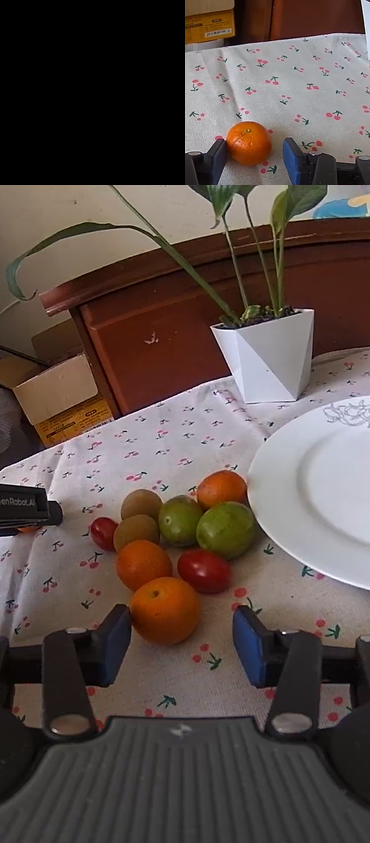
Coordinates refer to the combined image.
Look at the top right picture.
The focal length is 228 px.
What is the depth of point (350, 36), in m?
0.34
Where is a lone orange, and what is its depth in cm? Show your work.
Position in the image: (249, 143)
Edge pixels: (242, 122), (256, 165)
Span in pixels = √((256 - 242)² + (165 - 122)²) = 45 px
Actual span ≈ 3.2 cm
Depth = focal length × actual span / span in pixels = 228 × 3.2 / 45 = 16.2 cm
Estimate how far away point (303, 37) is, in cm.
32.6
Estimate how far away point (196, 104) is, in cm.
20.3
